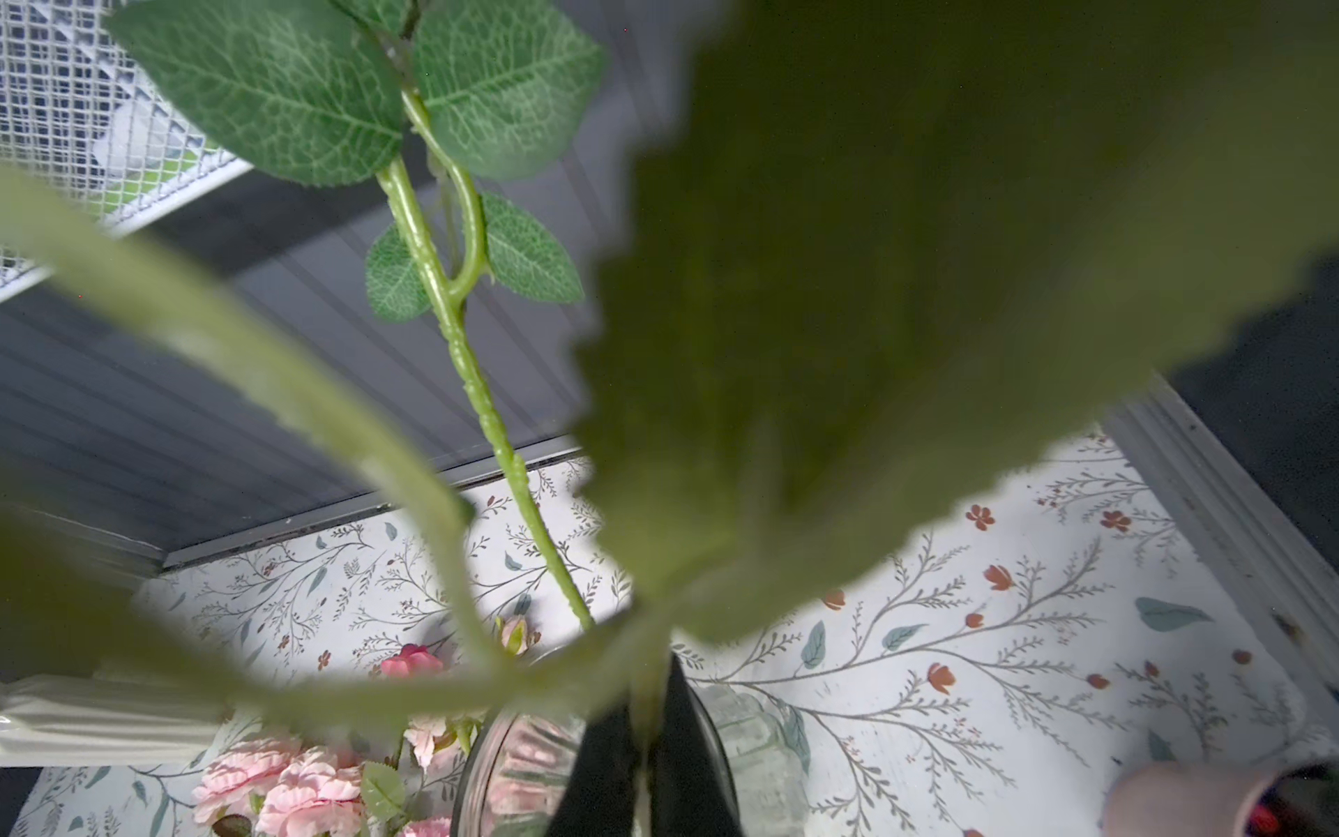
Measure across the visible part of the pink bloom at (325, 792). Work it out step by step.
True size ~ 6.6 cm
Endpoints: (269, 792), (360, 792)
Apparent size = 360 - 269 = 91 px
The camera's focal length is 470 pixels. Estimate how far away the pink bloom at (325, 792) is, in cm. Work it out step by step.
Depth = focal length * true size / apparent size = 470 * 6.6 / 91 = 34.1 cm
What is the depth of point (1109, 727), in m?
0.263
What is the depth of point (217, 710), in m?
0.474
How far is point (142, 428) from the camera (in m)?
0.460
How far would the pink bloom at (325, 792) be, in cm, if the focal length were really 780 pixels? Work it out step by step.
Depth = focal length * true size / apparent size = 780 * 6.6 / 91 = 56.6 cm
